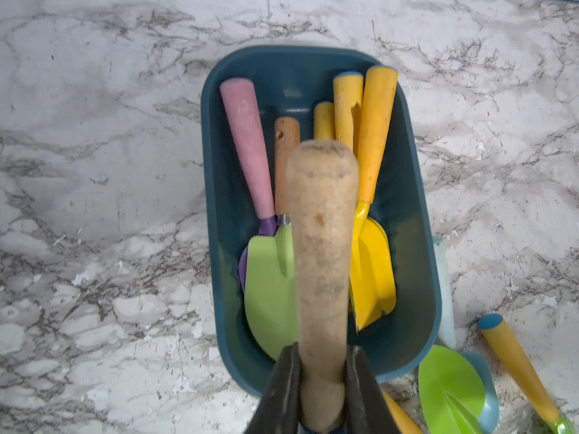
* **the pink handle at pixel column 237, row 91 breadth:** 0.9 inches
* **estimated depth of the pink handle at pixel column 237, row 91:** 7.2 inches
